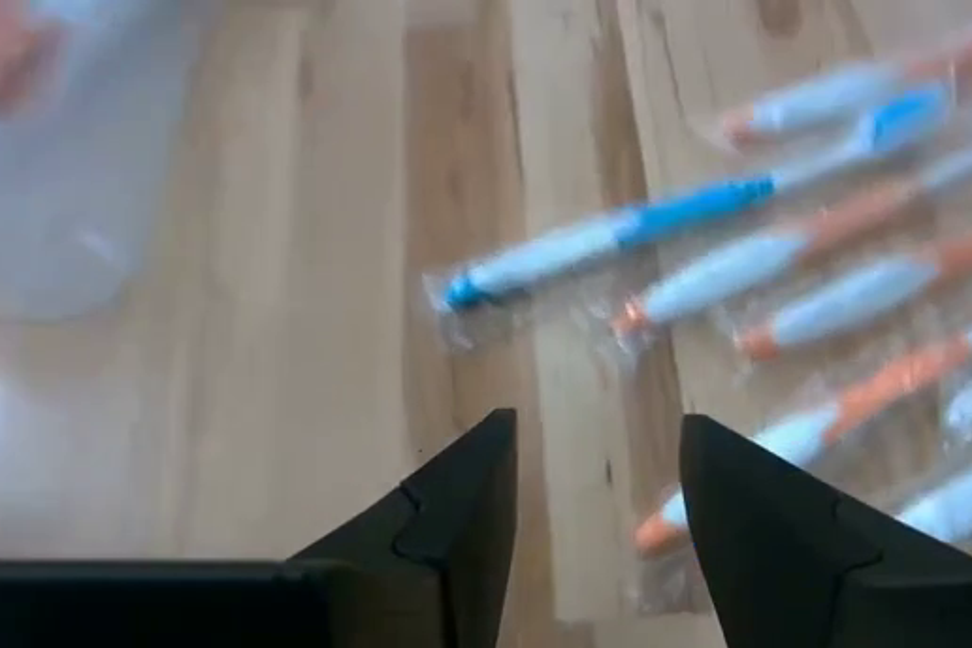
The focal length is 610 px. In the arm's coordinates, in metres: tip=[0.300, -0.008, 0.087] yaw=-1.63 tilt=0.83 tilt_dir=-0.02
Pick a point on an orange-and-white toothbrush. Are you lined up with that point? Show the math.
Orange-and-white toothbrush: at (895, 279)
Where the gripper would land if lowered straight down: (596, 532)
Error right in the image ≈ 0.103 m
Error up in the image ≈ 0.078 m
Image right, in the arm's axes = (cos(yaw), sin(yaw)) = (cos(-1.63), sin(-1.63)) = (-0.059, -0.998)
Image up, in the arm's axes = (-sin(yaw), cos(yaw)) = (0.998, -0.059)
Move = error right × image right + error up × image up = 0.103 × (-0.059, -0.998) + 0.078 × (0.998, -0.059) = (0.072, -0.107) m
Target = tip + move = (0.300, -0.008) + (0.072, -0.107) = (0.372, -0.115) m
Length of the move = √(0.072² + (-0.107)²) = 0.129 m
Lined up (within 0.02 m)? 0.129 ≥ 0.02, so no
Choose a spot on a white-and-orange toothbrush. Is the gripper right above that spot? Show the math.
White-and-orange toothbrush: at (758, 257)
Where the gripper would land if lowered straight down: (596, 532)
Error right in the image ≈ 0.058 m
Error up in the image ≈ 0.087 m
Image right, in the arm's axes = (cos(yaw), sin(yaw)) = (cos(-1.63), sin(-1.63)) = (-0.059, -0.998)
Image up, in the arm's axes = (-sin(yaw), cos(yaw)) = (0.998, -0.059)
Move = error right × image right + error up × image up = 0.058 × (-0.059, -0.998) + 0.087 × (0.998, -0.059) = (0.083, -0.063) m
Target = tip + move = (0.300, -0.008) + (0.083, -0.063) = (0.383, -0.071) m
Length of the move = √(0.083² + (-0.063)²) = 0.104 m
Lined up (within 0.02 m)? 0.104 ≥ 0.02, so no
